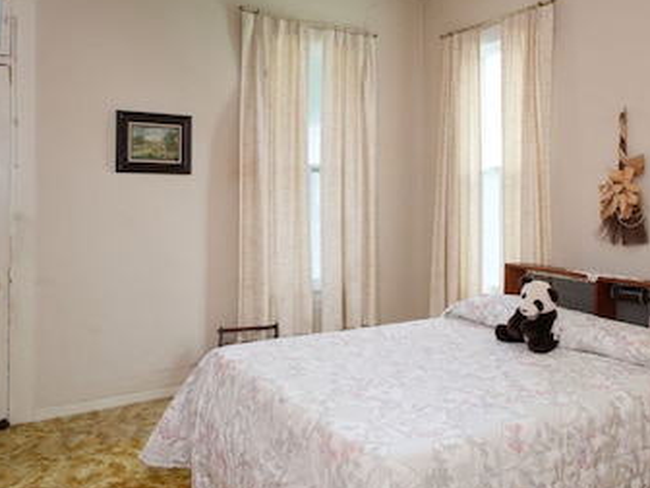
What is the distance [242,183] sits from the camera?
402cm

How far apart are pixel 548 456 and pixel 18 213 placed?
10.3 feet

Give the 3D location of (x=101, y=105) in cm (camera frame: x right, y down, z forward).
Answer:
(-141, -90, 366)

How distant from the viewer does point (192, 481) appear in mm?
2663

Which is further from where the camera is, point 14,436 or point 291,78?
point 291,78

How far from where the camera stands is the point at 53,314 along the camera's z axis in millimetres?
3658

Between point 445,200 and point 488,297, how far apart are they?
1.33m

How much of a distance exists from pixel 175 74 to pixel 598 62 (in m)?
2.80

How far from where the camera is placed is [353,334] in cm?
300

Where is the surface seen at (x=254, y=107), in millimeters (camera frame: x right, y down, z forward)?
(-496, -997, 4017)

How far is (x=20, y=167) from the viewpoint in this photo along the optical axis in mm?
3469

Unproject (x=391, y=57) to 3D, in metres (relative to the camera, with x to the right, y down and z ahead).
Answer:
(0.59, -1.63, 4.66)

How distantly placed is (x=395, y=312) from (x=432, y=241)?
29.8 inches

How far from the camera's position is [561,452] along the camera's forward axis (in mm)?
1850

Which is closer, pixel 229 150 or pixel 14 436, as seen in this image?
pixel 14 436

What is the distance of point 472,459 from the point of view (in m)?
1.70

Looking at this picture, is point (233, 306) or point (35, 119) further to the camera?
point (233, 306)

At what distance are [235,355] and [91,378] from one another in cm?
160

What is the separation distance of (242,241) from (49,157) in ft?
4.31

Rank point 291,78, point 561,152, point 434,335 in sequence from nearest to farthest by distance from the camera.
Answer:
point 434,335 → point 561,152 → point 291,78

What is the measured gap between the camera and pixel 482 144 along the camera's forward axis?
13.6 feet

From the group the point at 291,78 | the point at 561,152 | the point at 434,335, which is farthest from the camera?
the point at 291,78

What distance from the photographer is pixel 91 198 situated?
370cm
